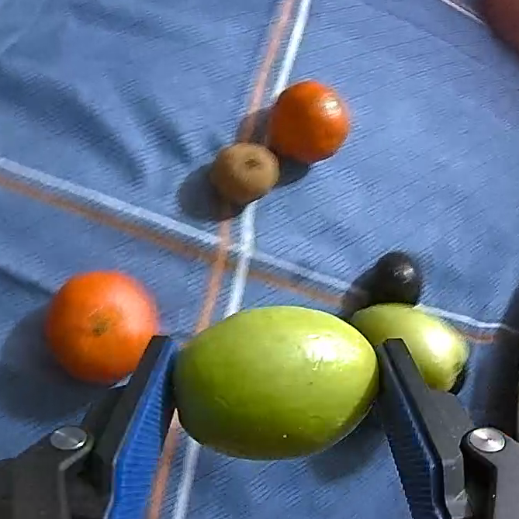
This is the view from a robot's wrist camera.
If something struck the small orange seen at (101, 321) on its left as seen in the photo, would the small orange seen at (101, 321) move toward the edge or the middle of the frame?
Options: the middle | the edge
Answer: the middle
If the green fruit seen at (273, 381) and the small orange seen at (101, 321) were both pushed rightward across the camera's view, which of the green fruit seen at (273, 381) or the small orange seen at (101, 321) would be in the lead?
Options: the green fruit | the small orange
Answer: the green fruit
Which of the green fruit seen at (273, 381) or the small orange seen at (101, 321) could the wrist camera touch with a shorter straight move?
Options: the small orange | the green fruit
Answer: the green fruit
